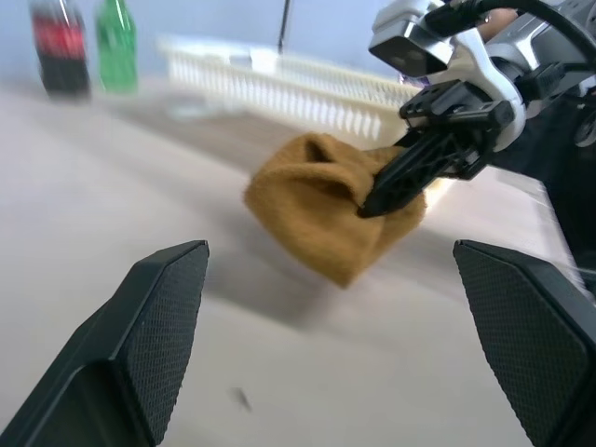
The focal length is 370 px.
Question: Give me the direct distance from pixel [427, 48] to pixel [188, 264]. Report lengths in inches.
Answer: 7.9 in

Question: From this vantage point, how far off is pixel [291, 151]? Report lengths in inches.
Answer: 7.9 in

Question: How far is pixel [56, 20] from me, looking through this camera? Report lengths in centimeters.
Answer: 45.0 cm

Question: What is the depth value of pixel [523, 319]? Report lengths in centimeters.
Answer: 7.1 cm

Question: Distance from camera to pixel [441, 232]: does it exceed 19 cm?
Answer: yes

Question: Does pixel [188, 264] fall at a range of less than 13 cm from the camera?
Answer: yes

